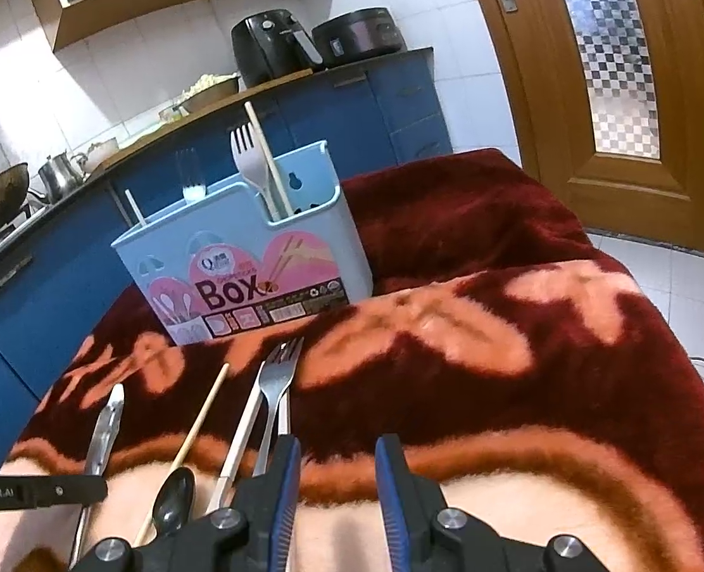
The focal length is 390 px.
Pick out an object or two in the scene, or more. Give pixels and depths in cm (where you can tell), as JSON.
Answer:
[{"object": "box", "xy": [244, 261], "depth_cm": 26.9}, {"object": "air fryer", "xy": [270, 47], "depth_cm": 106.4}, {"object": "wooden door", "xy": [618, 66]}, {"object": "fork", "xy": [280, 376], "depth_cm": 22.1}]

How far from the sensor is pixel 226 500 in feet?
0.526

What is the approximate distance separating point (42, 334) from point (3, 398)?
0.529 ft

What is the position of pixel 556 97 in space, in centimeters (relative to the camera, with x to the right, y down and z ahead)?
(71.5, -69.3, 112.4)

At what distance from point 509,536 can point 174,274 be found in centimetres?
27.9

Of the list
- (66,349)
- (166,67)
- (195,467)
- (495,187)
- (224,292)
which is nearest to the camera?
(195,467)

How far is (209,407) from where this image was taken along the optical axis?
229mm

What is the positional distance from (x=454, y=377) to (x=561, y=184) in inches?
55.85

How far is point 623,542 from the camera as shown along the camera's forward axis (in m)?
0.090

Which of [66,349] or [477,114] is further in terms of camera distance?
[477,114]

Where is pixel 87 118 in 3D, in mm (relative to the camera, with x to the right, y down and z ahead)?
(-831, -583, 958)

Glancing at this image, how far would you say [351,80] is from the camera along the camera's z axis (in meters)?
1.074

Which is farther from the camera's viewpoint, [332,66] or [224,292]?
[332,66]

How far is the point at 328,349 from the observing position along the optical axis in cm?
24.2

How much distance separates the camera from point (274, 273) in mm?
275

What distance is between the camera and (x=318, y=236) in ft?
0.862

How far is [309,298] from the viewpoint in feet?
0.936

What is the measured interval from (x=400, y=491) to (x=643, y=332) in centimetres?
16.9
